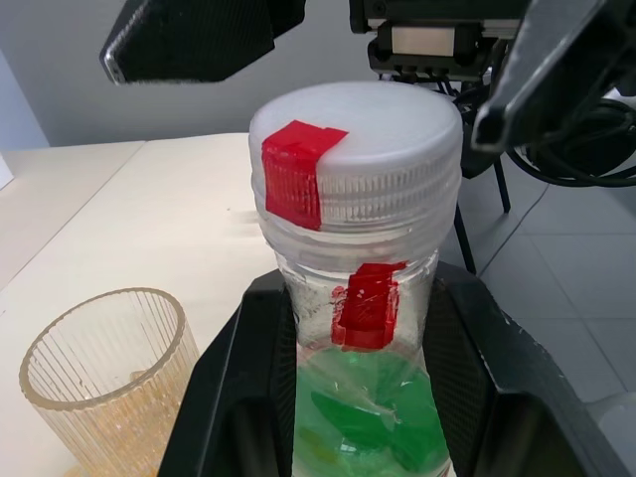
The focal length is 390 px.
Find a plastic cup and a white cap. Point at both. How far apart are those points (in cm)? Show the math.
Plastic cup: pixel (104, 375), depth ≈ 19.3 cm
White cap: pixel (390, 179), depth ≈ 5.6 cm
Offset in the image plane ≈ 14.0 cm
Depth offset = 19.3 - 5.6 = 13.7 cm
Straight-line distance = √(offset in the image plane² + depth offset²) = √(14.0² + 13.7²) = 19.6 cm
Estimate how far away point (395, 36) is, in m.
0.116
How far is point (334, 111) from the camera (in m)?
0.069
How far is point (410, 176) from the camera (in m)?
0.057
